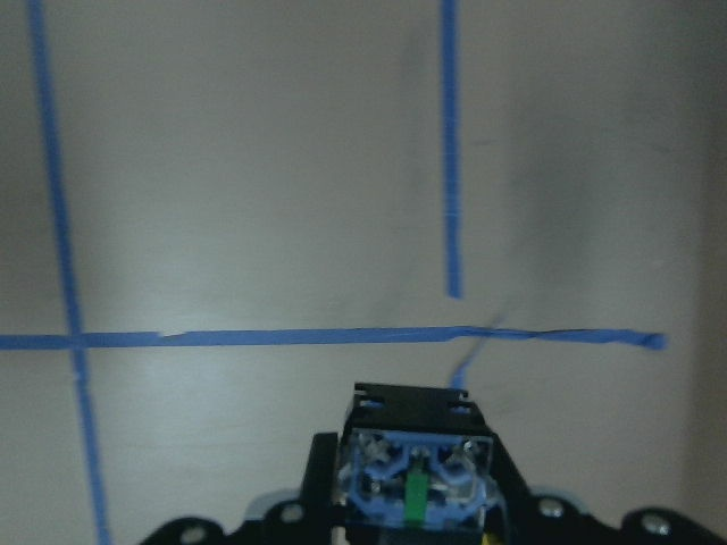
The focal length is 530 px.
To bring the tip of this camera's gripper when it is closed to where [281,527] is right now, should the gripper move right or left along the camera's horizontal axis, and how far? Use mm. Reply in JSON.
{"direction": "left", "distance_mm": 29}

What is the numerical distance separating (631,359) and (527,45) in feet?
0.683

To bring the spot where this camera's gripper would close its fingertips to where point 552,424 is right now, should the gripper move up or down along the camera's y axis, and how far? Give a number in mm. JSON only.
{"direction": "down", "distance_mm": 42}

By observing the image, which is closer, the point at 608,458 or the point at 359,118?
the point at 359,118

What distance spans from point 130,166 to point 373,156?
148 mm

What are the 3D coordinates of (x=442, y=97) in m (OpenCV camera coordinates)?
(0.046, -0.106, 0.315)

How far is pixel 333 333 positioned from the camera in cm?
34.0

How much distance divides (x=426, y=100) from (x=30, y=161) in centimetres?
24.3

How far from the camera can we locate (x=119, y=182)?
12.68 inches

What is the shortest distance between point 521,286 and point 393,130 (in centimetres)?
12.7

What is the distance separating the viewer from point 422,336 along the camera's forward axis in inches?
13.40

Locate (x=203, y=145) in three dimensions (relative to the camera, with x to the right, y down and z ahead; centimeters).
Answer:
(-9.7, -7.8, 31.9)

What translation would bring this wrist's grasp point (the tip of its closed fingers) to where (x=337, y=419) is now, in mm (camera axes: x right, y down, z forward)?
(-30, 39, 189)

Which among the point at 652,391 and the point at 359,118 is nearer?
the point at 359,118

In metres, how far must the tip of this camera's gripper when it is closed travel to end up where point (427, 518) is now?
0.036

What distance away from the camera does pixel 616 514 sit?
36.3cm

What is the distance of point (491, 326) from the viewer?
1.114ft

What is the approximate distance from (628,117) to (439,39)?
124mm

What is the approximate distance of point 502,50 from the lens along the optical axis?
1.019ft

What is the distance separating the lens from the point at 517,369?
345 mm

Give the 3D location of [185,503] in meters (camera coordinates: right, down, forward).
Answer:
(-0.122, 0.157, 0.360)

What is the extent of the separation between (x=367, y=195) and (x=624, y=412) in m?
0.223

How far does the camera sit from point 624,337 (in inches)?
13.44

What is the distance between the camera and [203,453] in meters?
0.354

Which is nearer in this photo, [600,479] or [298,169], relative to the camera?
[298,169]
